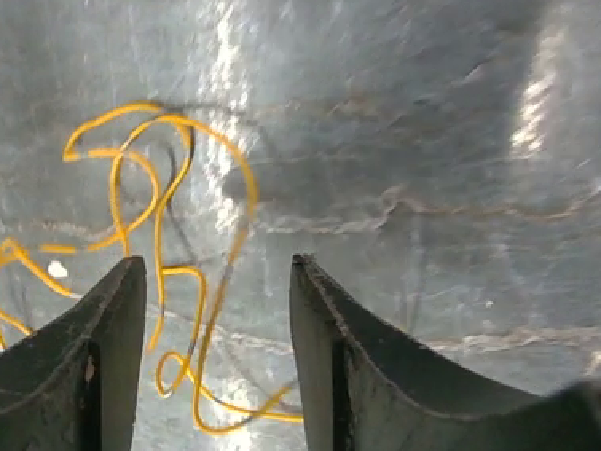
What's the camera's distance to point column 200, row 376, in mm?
approx. 199mm
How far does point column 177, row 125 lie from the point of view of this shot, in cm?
approx. 16.7cm
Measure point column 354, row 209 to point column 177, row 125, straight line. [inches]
approx. 2.1in
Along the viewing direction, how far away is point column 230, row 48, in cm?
approx. 15.5cm
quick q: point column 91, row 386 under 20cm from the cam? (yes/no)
yes
